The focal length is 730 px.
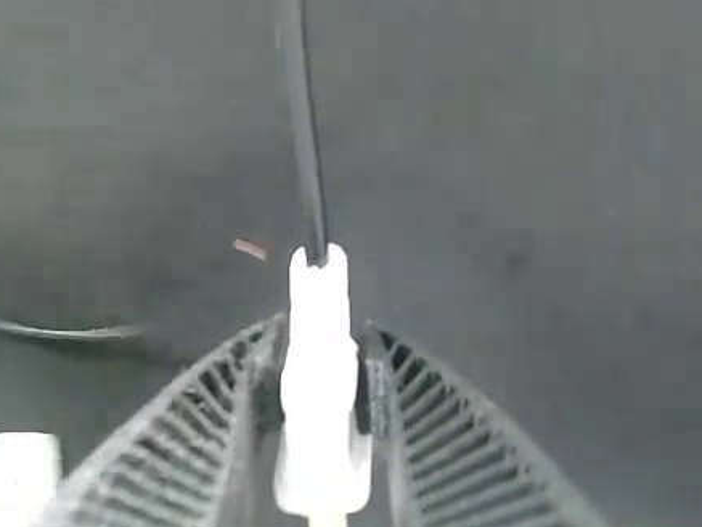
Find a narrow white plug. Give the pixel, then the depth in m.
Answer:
(317, 352), 0.117 m

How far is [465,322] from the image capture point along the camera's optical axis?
260mm

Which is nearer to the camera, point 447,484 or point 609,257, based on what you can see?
point 447,484

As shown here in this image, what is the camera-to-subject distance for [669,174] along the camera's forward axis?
0.923 feet

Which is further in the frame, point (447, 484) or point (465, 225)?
point (465, 225)

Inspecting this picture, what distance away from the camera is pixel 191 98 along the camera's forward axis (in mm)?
273

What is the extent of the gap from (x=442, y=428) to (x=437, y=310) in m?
0.160

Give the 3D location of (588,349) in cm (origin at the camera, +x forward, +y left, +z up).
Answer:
(26.2, -8.5, -3.1)

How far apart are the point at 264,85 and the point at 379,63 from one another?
46 mm

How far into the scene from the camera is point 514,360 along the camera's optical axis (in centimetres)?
25.8

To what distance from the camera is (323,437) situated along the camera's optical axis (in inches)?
4.68

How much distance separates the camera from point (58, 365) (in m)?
0.245

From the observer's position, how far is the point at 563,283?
0.267m

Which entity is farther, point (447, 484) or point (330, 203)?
point (330, 203)

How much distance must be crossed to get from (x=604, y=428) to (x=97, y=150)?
0.205 meters

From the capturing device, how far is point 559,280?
267mm

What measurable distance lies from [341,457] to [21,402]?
0.161m

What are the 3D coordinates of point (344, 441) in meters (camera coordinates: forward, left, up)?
(0.120, 0.001, -0.029)
